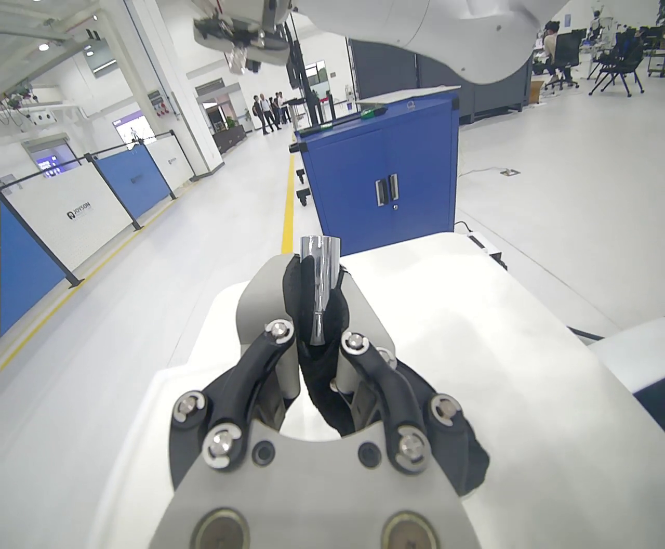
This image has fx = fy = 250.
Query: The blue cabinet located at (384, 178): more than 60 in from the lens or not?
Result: No.
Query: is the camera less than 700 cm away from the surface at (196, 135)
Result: Yes.
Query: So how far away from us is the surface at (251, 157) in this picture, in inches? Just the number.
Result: 232.7
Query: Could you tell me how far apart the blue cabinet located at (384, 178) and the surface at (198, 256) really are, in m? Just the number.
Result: 1.954
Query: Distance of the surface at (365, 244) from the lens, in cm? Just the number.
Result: 119.5
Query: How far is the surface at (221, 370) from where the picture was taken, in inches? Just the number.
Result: 14.7
